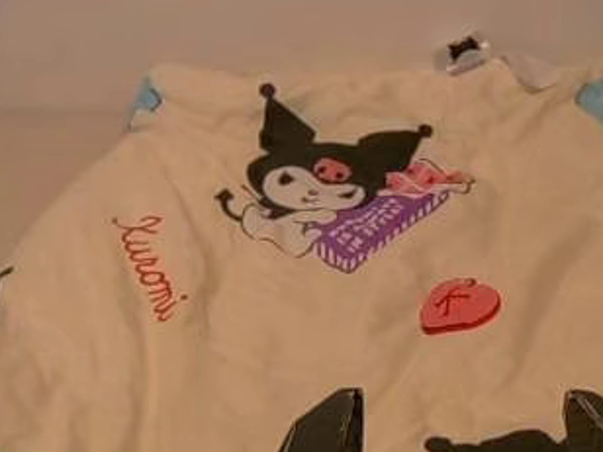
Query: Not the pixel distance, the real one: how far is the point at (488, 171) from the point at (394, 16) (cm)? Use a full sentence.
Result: The distance of the point at (488, 171) from the point at (394, 16) is about 23.3cm.
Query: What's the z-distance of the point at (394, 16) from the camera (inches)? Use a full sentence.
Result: In camera coordinates, the point at (394, 16) has a depth of 35.9in.
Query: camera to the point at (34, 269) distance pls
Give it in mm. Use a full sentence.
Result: In this image, the depth of the point at (34, 269) is roughly 747mm.
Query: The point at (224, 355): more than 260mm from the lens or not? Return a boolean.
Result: True
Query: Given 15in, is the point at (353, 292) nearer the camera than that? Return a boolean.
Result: False
